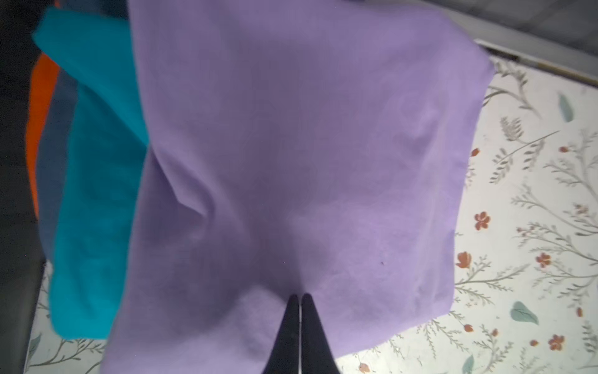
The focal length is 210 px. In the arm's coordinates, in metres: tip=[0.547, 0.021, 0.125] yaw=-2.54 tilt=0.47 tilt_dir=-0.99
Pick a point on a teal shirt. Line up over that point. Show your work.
Teal shirt: at (93, 194)
Going straight down, the gripper lands at: (295, 244)
Gap right in the image ≈ -0.109 m
Gap up in the image ≈ 0.047 m
Image right, in the arm's axes = (cos(yaw), sin(yaw)) = (cos(-2.54), sin(-2.54)) = (-0.824, -0.566)
Image up, in the arm's axes = (-sin(yaw), cos(yaw)) = (0.566, -0.824)
Move = gap right * image right + gap up * image up = -0.109 * (-0.824, -0.566) + 0.047 * (0.566, -0.824) = (0.116, 0.023) m
Goal = tip + move = (0.547, 0.021) + (0.116, 0.023) = (0.663, 0.044) m
Length of the move = sqrt(0.116^2 + 0.023^2) = 0.118 m
Already lined up (within 0.02 m)? 0.118 >= 0.02, so no
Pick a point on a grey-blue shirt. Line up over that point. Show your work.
Grey-blue shirt: at (54, 146)
Going straight down, the gripper lands at: (295, 244)
Gap right in the image ≈ -0.156 m
Gap up in the image ≈ 0.075 m
Image right, in the arm's axes = (cos(yaw), sin(yaw)) = (cos(-2.54), sin(-2.54)) = (-0.824, -0.566)
Image up, in the arm's axes = (-sin(yaw), cos(yaw)) = (0.566, -0.824)
Move = gap right * image right + gap up * image up = -0.156 * (-0.824, -0.566) + 0.075 * (0.566, -0.824) = (0.171, 0.026) m
Goal = tip + move = (0.547, 0.021) + (0.171, 0.026) = (0.718, 0.047) m
Length of the move = sqrt(0.171^2 + 0.026^2) = 0.173 m
Already lined up (within 0.02 m)? 0.173 >= 0.02, so no
